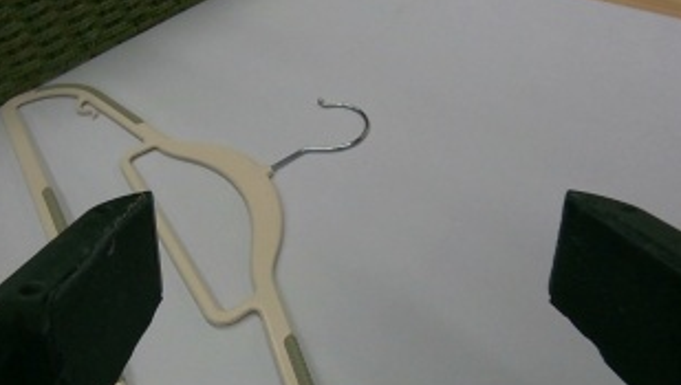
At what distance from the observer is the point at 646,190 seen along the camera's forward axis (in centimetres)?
25.9

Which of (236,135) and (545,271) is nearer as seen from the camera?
(545,271)

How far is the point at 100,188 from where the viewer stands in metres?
0.292

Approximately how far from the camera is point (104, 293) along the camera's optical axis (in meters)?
0.072

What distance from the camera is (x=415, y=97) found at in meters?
0.328

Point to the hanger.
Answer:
[225, 212]

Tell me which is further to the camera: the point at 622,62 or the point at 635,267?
the point at 622,62

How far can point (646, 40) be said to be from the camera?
34.9 cm

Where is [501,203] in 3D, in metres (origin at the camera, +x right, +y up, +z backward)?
(0.085, -0.006, -0.261)

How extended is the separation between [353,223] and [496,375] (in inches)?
3.95

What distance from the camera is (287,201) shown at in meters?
0.273

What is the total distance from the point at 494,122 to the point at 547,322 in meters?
0.136

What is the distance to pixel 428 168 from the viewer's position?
0.283 metres

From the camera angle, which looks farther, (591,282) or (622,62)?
(622,62)

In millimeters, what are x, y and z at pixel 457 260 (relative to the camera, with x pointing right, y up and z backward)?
(57, -33, -239)

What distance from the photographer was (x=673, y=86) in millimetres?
313

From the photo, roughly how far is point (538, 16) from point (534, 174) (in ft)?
0.584

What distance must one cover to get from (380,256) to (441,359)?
5.9 cm
